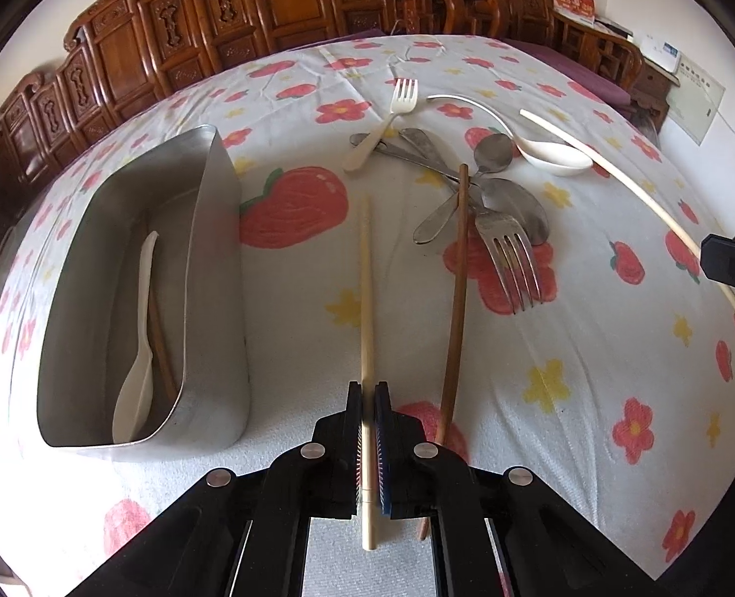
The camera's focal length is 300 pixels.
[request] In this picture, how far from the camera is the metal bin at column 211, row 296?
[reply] 0.115 m, roughly.
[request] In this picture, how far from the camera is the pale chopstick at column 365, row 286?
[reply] 0.153 m, roughly.
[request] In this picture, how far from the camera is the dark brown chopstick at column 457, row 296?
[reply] 0.148 m, roughly.
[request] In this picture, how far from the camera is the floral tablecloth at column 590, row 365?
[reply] 0.123 m, roughly.
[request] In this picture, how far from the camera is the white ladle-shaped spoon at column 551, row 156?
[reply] 0.199 m, roughly.
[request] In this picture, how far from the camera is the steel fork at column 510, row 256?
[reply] 0.143 m, roughly.
